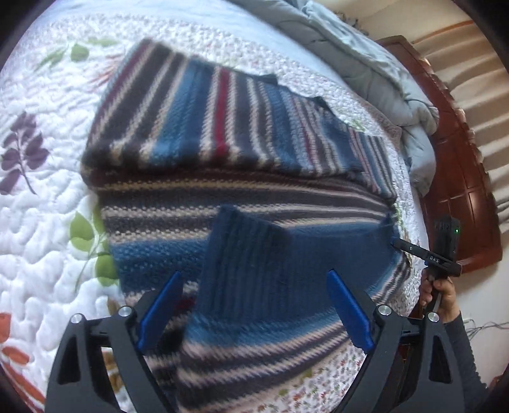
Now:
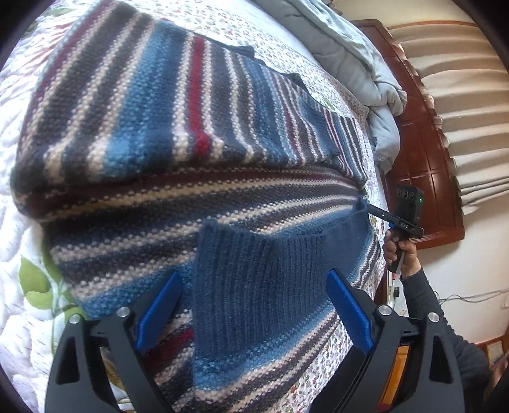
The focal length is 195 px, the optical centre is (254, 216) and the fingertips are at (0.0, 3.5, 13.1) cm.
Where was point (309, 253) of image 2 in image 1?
[319, 252]
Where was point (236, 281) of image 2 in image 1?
[243, 257]
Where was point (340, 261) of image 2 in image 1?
[358, 270]
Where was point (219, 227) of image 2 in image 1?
[232, 209]
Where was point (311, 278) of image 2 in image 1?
[321, 277]
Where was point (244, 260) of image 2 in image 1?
[252, 240]
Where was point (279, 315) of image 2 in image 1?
[282, 302]
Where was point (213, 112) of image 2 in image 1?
[235, 129]
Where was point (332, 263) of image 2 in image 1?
[347, 269]
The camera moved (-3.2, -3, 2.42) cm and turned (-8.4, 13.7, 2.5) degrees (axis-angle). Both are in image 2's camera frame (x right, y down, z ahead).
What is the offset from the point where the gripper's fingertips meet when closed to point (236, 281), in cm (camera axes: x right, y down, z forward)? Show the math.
In image 1: (243, 257)
Lens distortion: small
Without the rotation = (243, 257) rotated by (8.4, -13.7, -2.5) degrees = (197, 230)
Parallax in y = 230 - 281 = -51 px
Pixels from centre = 230 - 216 = 14 px
Depth = (focal length * move down - pixels from centre * move ahead) / parallax = (195 * (-3) - 14 * 2.42) / (-51) = (-585 - 33.88) / (-51) = -618.88 / (-51) = 12.1 cm
Right of the camera ≈ -1.1 cm
Down from the camera ≈ 4.2 cm
From the fingertips = (right, down, depth) - fingertips = (-1.1, 4.2, 12.1) - (0.0, 3.5, 13.1) = (-1.1, 0.7, -1.0) cm
Between the fingers? yes
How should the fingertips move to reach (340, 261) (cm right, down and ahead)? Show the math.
In image 1: (358, 270)
Lens distortion: too large to triangulate
Depth by eye ≈ 24.6 cm
Right of the camera ≈ 11.9 cm
Down from the camera ≈ 6.3 cm
From the fingertips = (right, down, depth) - fingertips = (11.9, 6.3, 24.6) - (0.0, 3.5, 13.1) = (11.9, 2.8, 11.5) cm
Between the fingers? no
